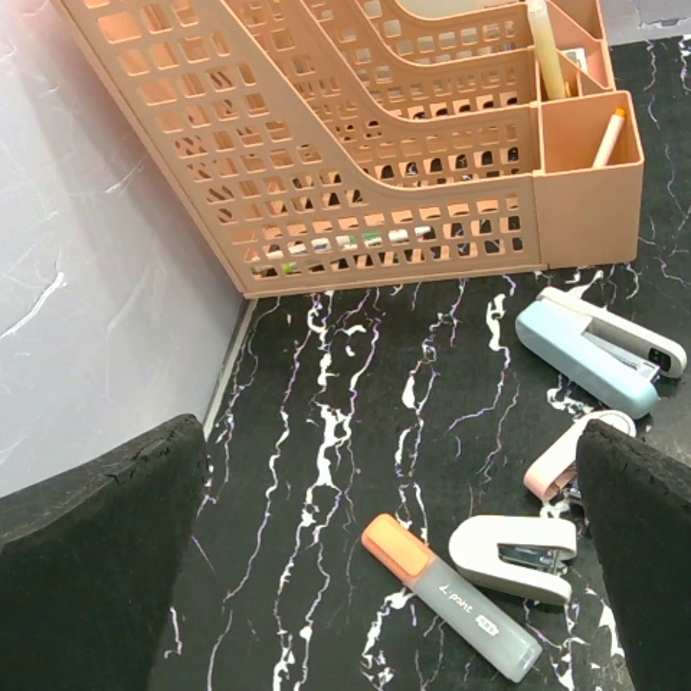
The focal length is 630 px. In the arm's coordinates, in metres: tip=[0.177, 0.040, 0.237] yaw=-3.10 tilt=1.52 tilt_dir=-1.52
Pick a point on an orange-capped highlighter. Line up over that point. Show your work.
Orange-capped highlighter: at (488, 629)
Going straight down, the gripper lands at: (489, 632)
Gap right in the image ≈ -0.001 m
Gap up in the image ≈ 0.001 m
Image right, in the arm's axes = (cos(yaw), sin(yaw)) = (cos(-3.10), sin(-3.10)) = (-0.999, -0.042)
Image up, in the arm's axes = (-sin(yaw), cos(yaw)) = (0.042, -0.999)
Move = gap right × image right + gap up × image up = -0.001 × (-0.999, -0.042) + 0.001 × (0.042, -0.999) = (0.001, -0.001) m
Goal = tip + move = (0.177, 0.040) + (0.001, -0.001) = (0.178, 0.039) m
Distance to move = √(0.001² + (-0.001)²) = 0.001 m
Lined up before the move (within 0.02 m)? 0.001 < 0.02, so yes
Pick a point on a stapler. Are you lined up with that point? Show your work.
Stapler: at (510, 550)
Going straight down, the gripper lands at: (489, 632)
Gap right in the image ≈ 0.015 m
Gap up in the image ≈ 0.038 m
Image right, in the arm's axes = (cos(yaw), sin(yaw)) = (cos(-3.10), sin(-3.10)) = (-0.999, -0.042)
Image up, in the arm's axes = (-sin(yaw), cos(yaw)) = (0.042, -0.999)
Move = gap right × image right + gap up × image up = 0.015 × (-0.999, -0.042) + 0.038 × (0.042, -0.999) = (-0.013, -0.039) m
Goal = tip + move = (0.177, 0.040) + (-0.013, -0.039) = (0.164, 0.001) m
Distance to move = √((-0.013)² + (-0.039)²) = 0.041 m
Lined up (within 0.02 m)? 0.041 ≥ 0.02, so no
